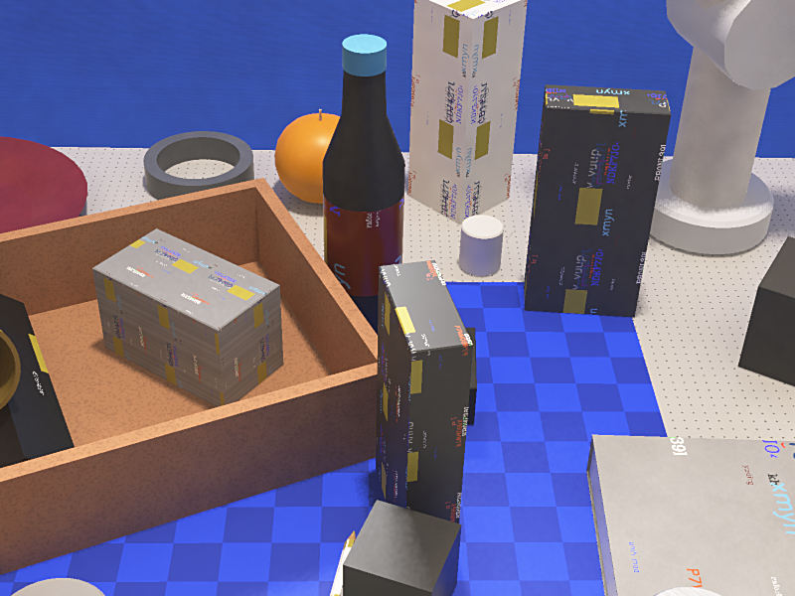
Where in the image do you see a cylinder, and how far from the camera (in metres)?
[481, 245], 0.961 metres

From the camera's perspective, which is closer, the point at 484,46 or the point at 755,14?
the point at 755,14

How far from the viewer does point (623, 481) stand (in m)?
0.747

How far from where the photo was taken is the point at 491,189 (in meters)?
1.053

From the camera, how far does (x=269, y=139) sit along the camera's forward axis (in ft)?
4.086

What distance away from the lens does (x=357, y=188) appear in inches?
32.71

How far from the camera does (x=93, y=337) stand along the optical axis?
0.900 m

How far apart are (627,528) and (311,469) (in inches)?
8.30

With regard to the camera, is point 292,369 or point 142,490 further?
point 292,369

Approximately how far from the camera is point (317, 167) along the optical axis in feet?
3.334

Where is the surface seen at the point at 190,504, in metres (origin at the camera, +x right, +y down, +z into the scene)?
(-0.133, 0.132, 0.755)

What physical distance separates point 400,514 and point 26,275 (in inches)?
14.93

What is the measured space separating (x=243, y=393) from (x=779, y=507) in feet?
1.218

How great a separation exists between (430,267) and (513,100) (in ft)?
1.188

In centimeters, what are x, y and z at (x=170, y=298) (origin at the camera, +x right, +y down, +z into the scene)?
(-15.8, 0.0, 81.8)

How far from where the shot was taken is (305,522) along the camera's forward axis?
75.8 centimetres

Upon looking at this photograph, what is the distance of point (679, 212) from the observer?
3.290 ft

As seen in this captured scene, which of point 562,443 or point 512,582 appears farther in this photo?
point 562,443
